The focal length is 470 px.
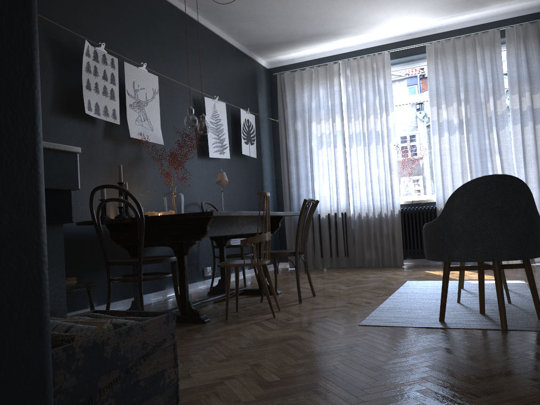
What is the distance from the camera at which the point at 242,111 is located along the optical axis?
19.4ft

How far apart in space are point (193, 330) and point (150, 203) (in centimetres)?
173

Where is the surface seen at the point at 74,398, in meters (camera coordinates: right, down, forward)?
(-0.52, 0.52, 1.25)

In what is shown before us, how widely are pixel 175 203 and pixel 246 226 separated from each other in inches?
29.1

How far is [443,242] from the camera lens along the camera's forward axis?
2.64 metres

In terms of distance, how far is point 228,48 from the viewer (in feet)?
19.5

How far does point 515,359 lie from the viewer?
6.40 feet

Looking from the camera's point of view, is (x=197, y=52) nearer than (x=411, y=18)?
Yes

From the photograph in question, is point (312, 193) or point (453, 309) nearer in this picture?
point (453, 309)

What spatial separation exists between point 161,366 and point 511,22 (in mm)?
5937

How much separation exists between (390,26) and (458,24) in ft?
2.83

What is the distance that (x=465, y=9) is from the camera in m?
5.55

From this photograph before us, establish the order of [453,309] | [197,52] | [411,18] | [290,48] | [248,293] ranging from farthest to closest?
[290,48] > [411,18] > [197,52] > [248,293] > [453,309]

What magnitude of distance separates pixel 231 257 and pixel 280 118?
9.00ft

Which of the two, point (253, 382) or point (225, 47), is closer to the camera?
point (253, 382)

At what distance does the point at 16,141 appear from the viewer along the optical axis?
3.51ft

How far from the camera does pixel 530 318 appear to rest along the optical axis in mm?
2659

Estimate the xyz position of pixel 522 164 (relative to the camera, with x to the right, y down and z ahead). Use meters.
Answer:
(2.92, -0.44, 5.48)

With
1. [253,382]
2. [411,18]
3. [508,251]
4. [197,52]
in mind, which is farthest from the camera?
[411,18]

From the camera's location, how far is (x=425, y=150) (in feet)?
19.9

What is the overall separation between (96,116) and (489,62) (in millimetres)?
4560

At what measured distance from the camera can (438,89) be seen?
5.85 m

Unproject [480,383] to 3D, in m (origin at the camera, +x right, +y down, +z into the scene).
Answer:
(0.76, 0.65, 1.69)
